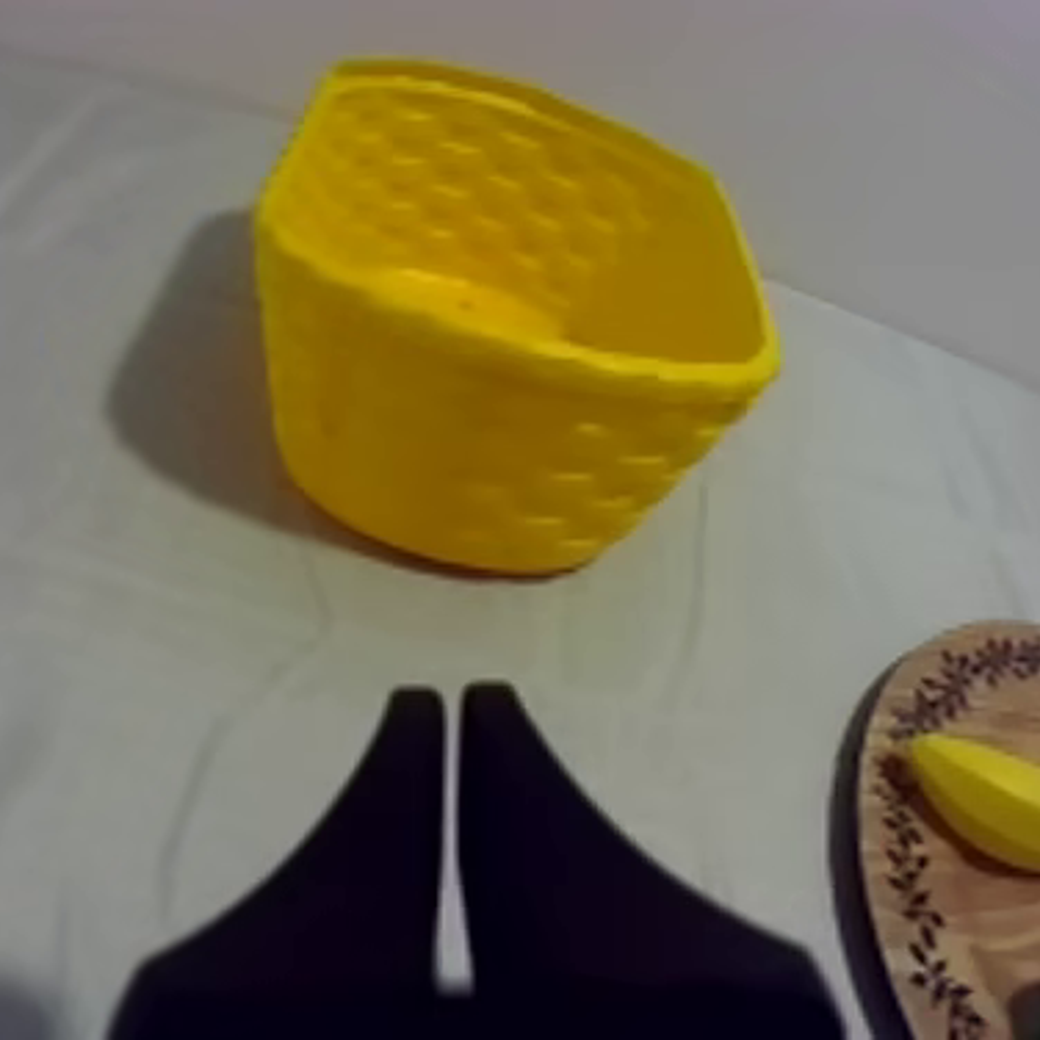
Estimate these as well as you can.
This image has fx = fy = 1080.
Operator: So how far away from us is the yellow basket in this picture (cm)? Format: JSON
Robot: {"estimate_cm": 35.5}
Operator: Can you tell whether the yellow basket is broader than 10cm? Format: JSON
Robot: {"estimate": true}
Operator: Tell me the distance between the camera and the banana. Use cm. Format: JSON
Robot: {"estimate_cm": 34.8}
